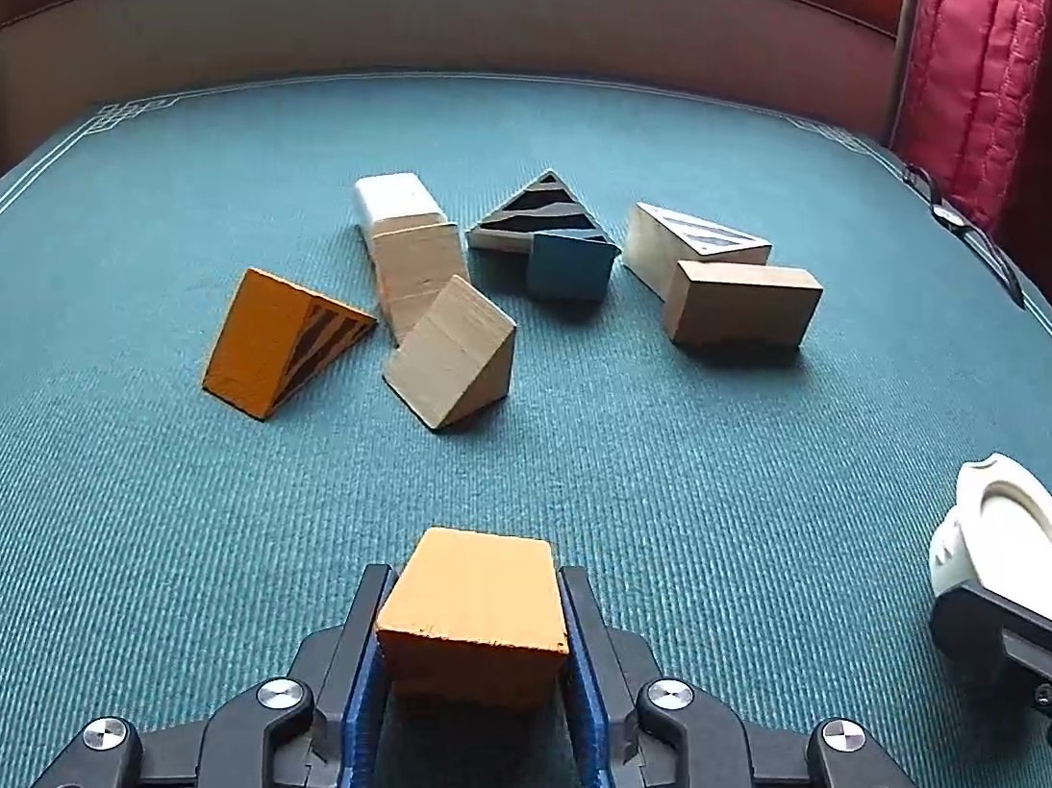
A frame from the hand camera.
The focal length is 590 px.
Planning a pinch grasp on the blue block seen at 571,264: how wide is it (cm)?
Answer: 3.0 cm
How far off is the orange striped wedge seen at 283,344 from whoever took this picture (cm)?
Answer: 16.5 cm
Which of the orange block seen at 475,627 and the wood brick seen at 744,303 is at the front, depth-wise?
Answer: the orange block
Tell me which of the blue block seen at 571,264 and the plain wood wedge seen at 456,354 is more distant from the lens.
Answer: the blue block
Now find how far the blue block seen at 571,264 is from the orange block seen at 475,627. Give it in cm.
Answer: 14.9 cm
